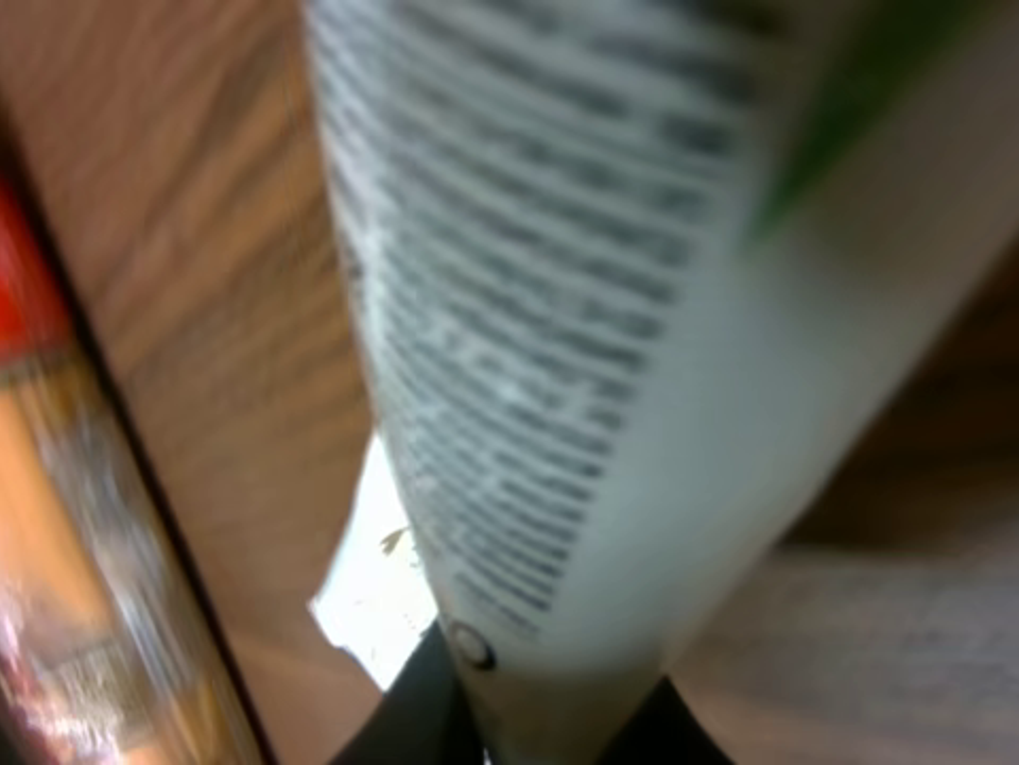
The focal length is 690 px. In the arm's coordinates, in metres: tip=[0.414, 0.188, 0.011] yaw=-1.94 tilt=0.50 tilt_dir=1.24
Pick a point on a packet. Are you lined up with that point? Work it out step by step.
Packet: pixel (595, 319)
Going straight down, the gripper lands at: (609, 544)
Error right in the image ≈ 0.011 m, after correcting for the viewing angle (in raw pixels, the point is left of the landing spot)
Error up in the image ≈ 0.052 m
Image right, in the arm's axes = (cos(yaw), sin(yaw)) = (cos(-1.94), sin(-1.94)) = (-0.361, -0.933)
Image up, in the arm's axes = (-sin(yaw), cos(yaw)) = (0.933, -0.361)
Move = error right × image right + error up × image up = 0.011 × (-0.361, -0.933) + 0.052 × (0.933, -0.361) = (0.045, -0.029) m
Goal = tip + move = (0.414, 0.188) + (0.045, -0.029) = (0.459, 0.159) m
Distance to move = √(0.045² + (-0.029)²) = 0.054 m
Lined up (within 0.02 m)? 0.054 ≥ 0.02, so no
